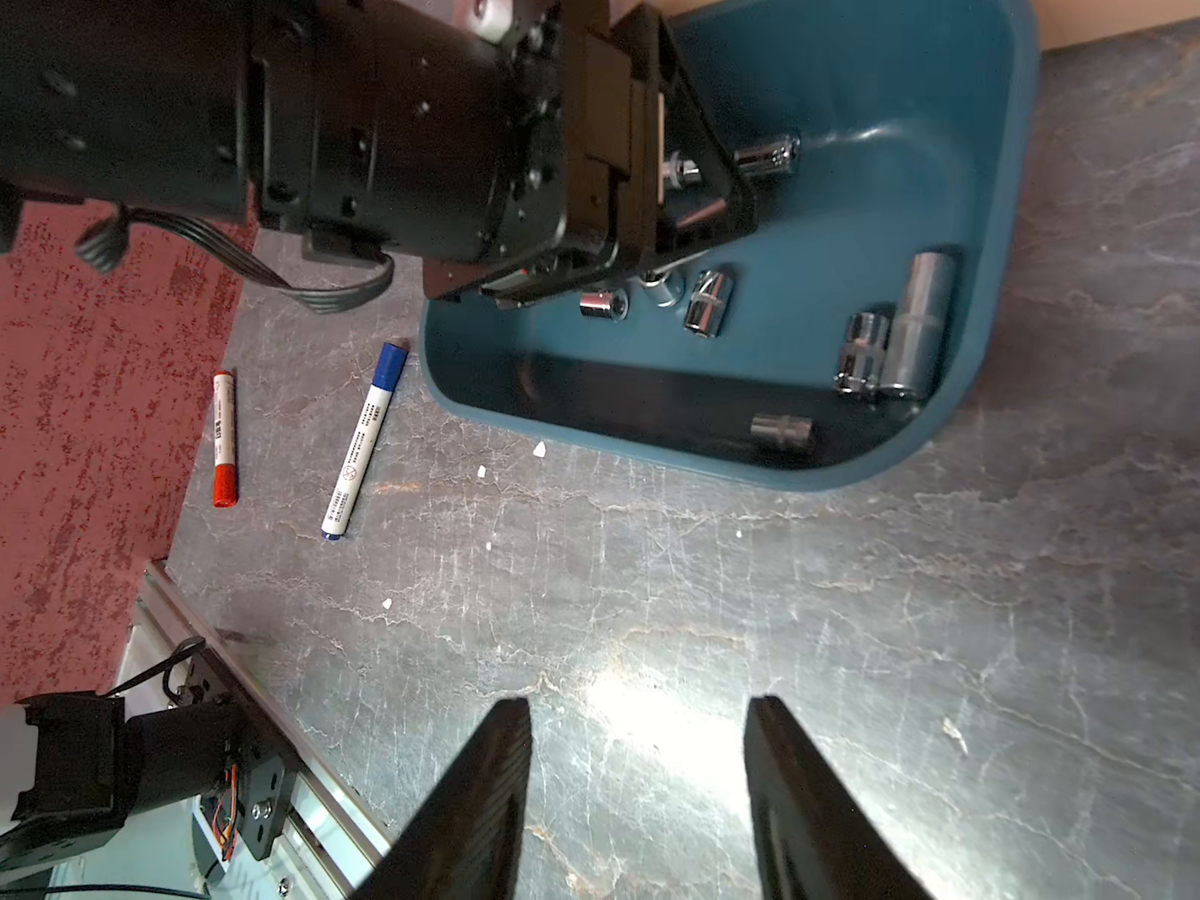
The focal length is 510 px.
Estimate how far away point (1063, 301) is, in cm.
17.5
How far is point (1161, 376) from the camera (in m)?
0.159
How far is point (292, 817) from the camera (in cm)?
36.6
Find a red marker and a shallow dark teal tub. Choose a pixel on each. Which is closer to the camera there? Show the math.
Red marker: pixel (226, 448), depth ≈ 51.2 cm
Shallow dark teal tub: pixel (901, 82), depth ≈ 19.1 cm
Compare the depths: 19.1 < 51.2
Answer: shallow dark teal tub
